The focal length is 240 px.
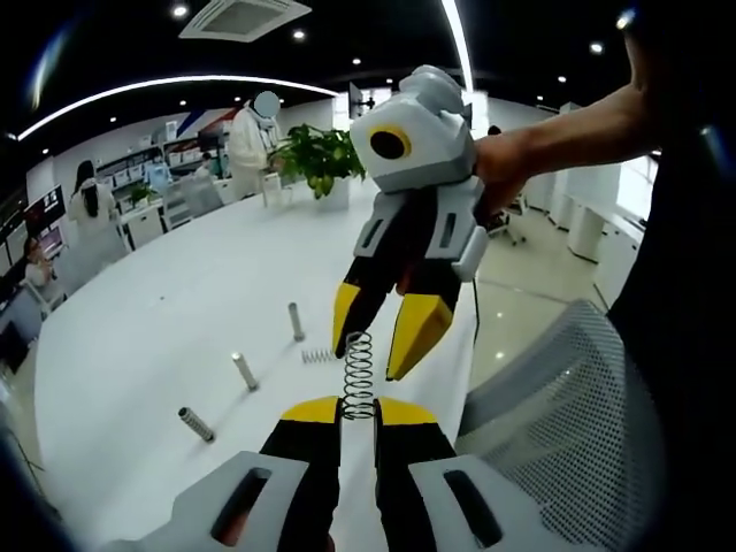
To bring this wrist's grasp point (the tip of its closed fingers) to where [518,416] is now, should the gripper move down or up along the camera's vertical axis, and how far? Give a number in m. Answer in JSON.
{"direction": "down", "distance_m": 0.068}

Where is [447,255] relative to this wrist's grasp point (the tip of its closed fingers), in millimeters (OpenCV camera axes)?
(44, -76, 13)

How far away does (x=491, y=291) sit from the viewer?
1.924m

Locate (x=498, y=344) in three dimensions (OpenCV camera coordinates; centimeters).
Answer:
(91.5, 38.4, 142.2)

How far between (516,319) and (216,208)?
9.568 feet

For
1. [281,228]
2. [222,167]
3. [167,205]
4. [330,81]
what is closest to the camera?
[281,228]

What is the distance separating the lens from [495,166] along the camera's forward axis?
16.1cm

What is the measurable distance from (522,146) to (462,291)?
0.295 meters

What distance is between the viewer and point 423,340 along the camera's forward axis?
12.3cm

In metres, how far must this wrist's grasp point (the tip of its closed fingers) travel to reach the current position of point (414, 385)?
0.166

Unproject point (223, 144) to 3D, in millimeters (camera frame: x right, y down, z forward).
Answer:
(-2327, -2403, 3085)

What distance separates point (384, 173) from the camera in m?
0.162

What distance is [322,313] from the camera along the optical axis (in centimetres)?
37.4

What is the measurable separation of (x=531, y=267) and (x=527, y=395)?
2.781 meters

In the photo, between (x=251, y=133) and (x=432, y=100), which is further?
(x=251, y=133)

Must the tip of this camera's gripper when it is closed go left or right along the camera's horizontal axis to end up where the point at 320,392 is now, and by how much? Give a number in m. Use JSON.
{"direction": "left", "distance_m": 0.051}

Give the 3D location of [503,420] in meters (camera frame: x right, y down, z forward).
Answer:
(0.145, 0.136, 0.192)

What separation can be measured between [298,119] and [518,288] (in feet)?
20.616

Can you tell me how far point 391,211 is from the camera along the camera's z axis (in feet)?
0.569

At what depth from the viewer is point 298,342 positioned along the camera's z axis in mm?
321

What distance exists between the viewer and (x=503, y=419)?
0.192 meters

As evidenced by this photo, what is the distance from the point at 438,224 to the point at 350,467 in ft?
0.713

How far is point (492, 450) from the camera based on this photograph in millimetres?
184

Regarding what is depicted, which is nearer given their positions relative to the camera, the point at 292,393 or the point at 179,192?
the point at 292,393

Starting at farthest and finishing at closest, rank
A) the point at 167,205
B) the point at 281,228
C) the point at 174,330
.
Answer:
the point at 167,205
the point at 281,228
the point at 174,330

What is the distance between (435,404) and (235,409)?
22.6 cm

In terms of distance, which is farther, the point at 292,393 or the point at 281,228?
the point at 281,228
